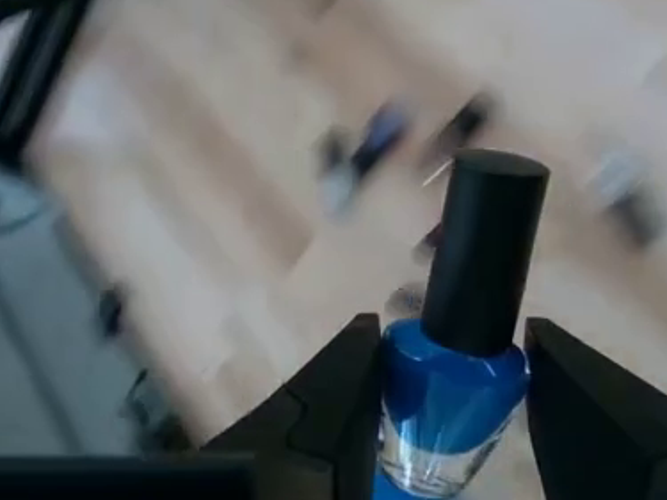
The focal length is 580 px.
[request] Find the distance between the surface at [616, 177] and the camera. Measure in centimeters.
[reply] 33.5 centimetres
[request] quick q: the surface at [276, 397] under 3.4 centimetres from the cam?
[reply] No
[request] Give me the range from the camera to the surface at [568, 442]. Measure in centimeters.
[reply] 7.7 centimetres
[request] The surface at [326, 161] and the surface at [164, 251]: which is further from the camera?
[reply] The surface at [164, 251]
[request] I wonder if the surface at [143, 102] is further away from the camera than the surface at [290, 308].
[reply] Yes
